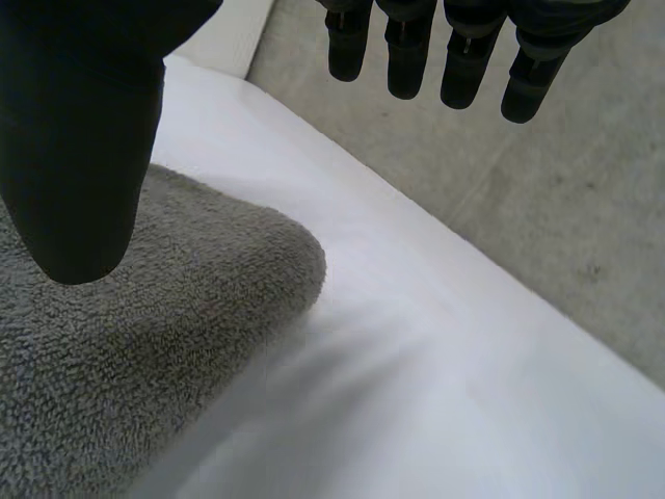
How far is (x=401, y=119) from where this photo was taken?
0.717 meters

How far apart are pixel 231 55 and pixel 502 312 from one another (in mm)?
732

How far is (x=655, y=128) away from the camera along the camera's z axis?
1.668 feet

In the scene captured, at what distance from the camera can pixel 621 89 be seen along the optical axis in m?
0.525

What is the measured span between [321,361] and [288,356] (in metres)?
0.024

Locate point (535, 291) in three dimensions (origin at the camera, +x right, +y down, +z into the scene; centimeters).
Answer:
(31.1, 6.8, 61.2)

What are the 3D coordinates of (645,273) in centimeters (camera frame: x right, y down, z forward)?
(41.4, 3.6, 52.9)

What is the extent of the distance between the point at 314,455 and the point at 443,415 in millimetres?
112

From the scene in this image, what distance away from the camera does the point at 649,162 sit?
51.6 cm

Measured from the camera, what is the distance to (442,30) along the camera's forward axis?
657mm

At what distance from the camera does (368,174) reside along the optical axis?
0.726 metres

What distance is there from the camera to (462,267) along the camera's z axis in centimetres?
54.8

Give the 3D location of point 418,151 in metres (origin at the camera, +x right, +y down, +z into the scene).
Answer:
(0.154, -0.163, 0.705)

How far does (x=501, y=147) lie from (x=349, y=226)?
307 millimetres

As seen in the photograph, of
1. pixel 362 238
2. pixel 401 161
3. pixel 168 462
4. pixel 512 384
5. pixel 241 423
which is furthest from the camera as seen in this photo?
pixel 401 161

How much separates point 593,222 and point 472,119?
9.22 inches

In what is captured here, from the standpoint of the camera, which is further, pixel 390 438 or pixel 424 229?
pixel 424 229

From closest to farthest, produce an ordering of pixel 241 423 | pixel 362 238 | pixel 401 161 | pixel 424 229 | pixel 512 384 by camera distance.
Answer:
1. pixel 241 423
2. pixel 512 384
3. pixel 362 238
4. pixel 424 229
5. pixel 401 161

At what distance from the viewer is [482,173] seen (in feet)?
2.109

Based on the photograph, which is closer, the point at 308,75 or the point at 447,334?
the point at 447,334

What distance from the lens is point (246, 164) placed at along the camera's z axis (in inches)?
19.29

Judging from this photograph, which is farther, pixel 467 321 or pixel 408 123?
pixel 408 123

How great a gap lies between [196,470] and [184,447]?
0.011 m
